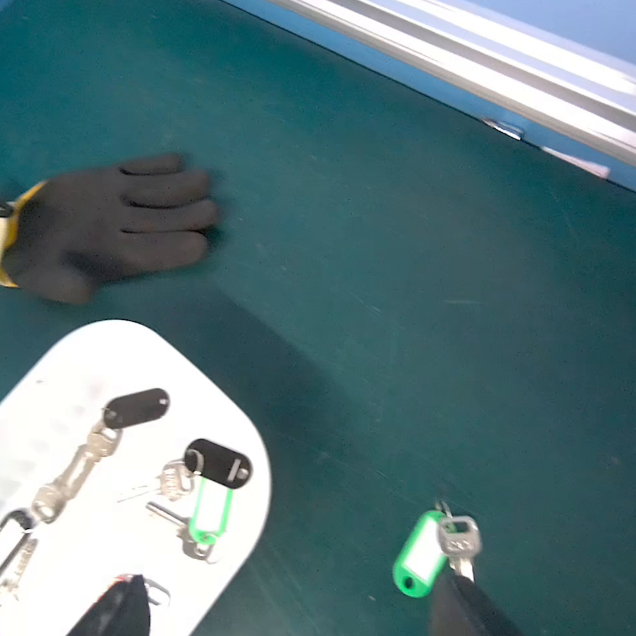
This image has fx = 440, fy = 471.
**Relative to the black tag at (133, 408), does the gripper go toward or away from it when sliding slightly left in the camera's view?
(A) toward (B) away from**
A

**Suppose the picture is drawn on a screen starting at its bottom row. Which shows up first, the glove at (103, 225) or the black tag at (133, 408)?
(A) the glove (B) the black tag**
B

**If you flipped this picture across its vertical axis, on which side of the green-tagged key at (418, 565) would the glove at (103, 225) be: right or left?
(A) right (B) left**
A

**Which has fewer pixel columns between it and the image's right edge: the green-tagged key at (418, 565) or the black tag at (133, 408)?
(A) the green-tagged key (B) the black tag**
A

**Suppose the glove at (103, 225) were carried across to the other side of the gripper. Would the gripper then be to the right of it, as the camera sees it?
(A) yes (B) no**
B

